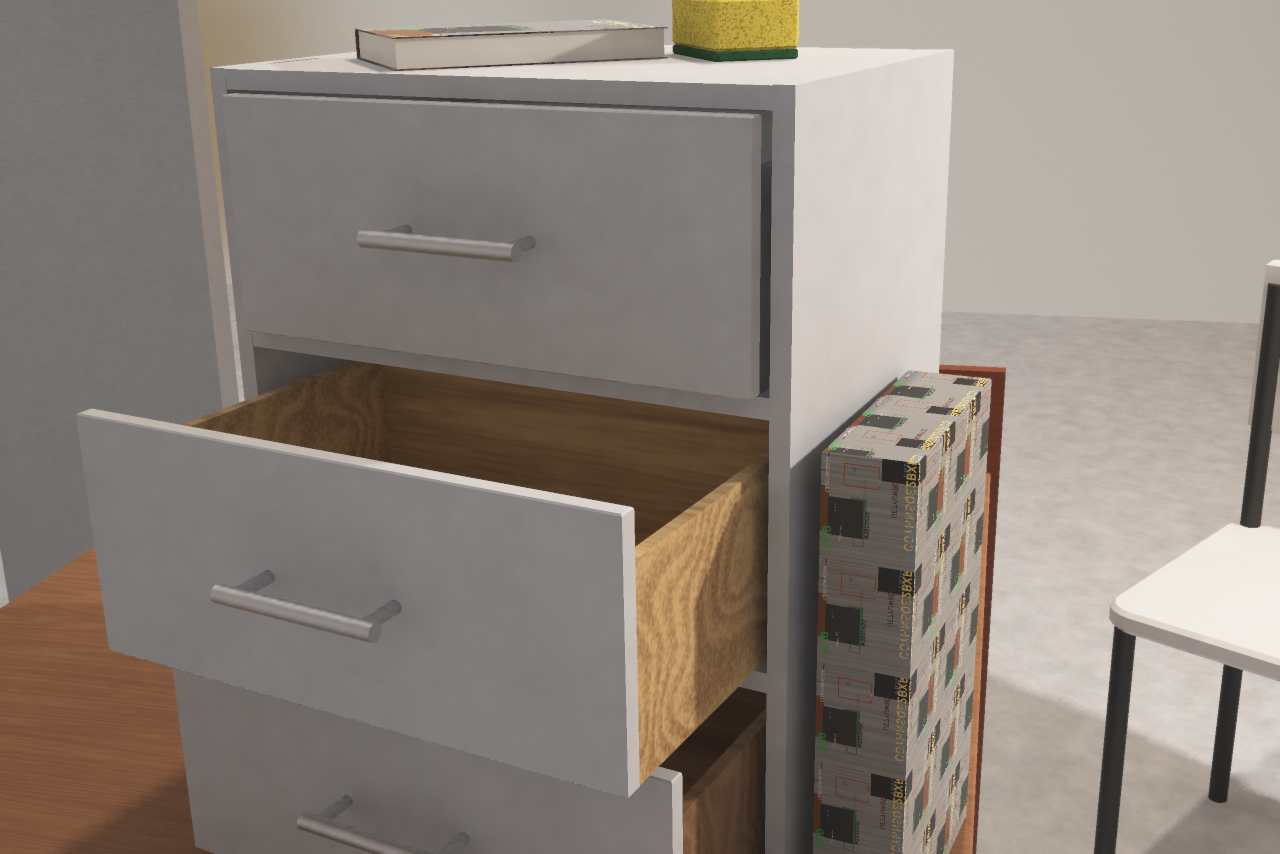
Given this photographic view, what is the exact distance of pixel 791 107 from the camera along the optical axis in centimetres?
76.1

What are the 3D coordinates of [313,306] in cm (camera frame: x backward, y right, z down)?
(-94.2, -20.9, -7.7)

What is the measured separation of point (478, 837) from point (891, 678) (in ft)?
0.850

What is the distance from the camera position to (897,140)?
2.969ft

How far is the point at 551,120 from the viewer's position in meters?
0.819

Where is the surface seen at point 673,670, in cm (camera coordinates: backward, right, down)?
(-77.2, 1.8, 12.7)

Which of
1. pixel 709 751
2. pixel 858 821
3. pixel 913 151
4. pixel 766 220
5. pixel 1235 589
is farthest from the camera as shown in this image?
pixel 1235 589

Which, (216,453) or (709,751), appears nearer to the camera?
(216,453)

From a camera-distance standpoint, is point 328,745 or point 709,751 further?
point 709,751

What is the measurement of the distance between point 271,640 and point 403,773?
119 mm

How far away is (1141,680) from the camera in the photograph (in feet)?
8.785

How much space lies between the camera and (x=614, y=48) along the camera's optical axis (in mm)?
942

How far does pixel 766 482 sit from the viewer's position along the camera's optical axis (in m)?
0.850

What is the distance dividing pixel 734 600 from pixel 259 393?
0.378 meters

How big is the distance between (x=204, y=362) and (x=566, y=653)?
145.9cm

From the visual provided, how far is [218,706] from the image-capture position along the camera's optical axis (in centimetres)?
94.8

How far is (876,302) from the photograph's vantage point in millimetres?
911
